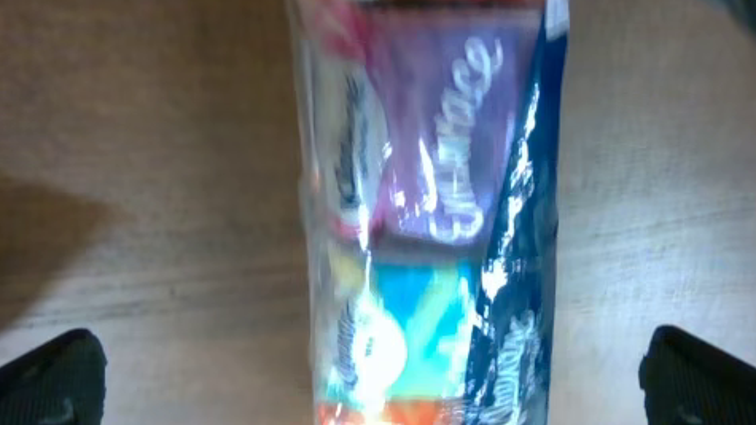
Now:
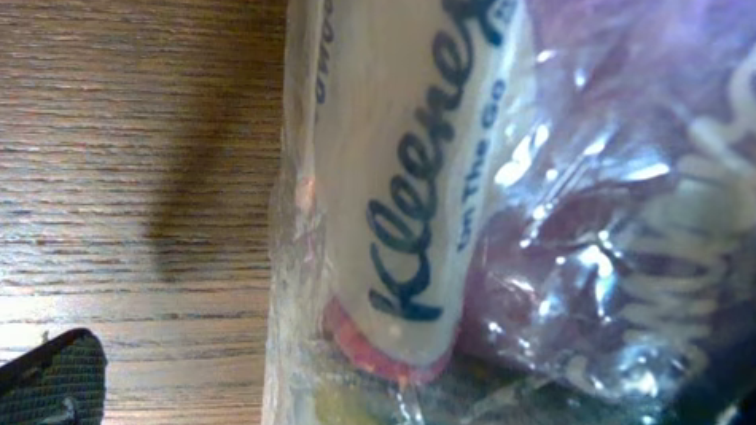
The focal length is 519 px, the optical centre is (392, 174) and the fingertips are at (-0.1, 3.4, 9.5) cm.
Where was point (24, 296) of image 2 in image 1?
[161, 268]
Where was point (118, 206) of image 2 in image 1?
[210, 205]
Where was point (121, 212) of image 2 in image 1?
[212, 209]
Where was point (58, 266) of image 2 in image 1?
[178, 247]
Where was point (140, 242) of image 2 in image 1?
[225, 227]
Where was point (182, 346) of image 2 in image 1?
[253, 292]
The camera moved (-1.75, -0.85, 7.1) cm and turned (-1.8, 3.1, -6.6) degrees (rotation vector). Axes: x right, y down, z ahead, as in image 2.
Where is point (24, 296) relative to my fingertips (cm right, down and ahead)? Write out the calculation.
Match in image 1: (161, 268)
Lens distortion: small
With the camera's turn undone = (161, 268) rotated by (1.8, -3.1, 6.6) degrees = (119, 224)
Parallax in x = 119 - 24 = 95 px
Pixels from centre = 119 - 392 = -273 px
Depth = (focal length * move right - pixels from centre * move ahead) / parallax = (519 * (-1.75) - (-273) * 7.1) / 95 = (-908.25 - (-1938.3)) / 95 = 1030.05 / 95 = 10.8 cm
Right of the camera ≈ -7.8 cm
Down from the camera ≈ 2.6 cm
Offset = (right, down, depth) - fingertips = (-7.8, 2.6, 10.8) - (-0.1, 3.4, 9.5) = (-7.7, -0.8, 1.3) cm
Between the fingers? no
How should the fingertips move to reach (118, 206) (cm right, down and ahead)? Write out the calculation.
Match in image 1: (210, 205)
Lens distortion: small
With the camera's turn undone = (210, 205) rotated by (1.8, -3.1, 6.6) degrees = (177, 166)
Parallax in x = 177 - 118 = 59 px
Pixels from centre = 177 - 392 = -215 px
Depth = (focal length * move right - pixels from centre * move ahead) / parallax = (519 * (-1.75) - (-215) * 7.1) / 59 = (-908.25 - (-1526.5)) / 59 = 618.25 / 59 = 10.5 cm
Right of the camera = (x - centre x) * depth / focal length = (118 - 392) * 10.5 / 519 = -5.5 cm
Down from the camera = (y - centre y) * depth / focal length = (206 - 174) * 10.5 / 519 = 0.6 cm
Offset = (right, down, depth) - fingertips = (-5.5, 0.6, 10.5) - (-0.1, 3.4, 9.5) = (-5.4, -2.8, 1.0) cm
Between the fingers? no
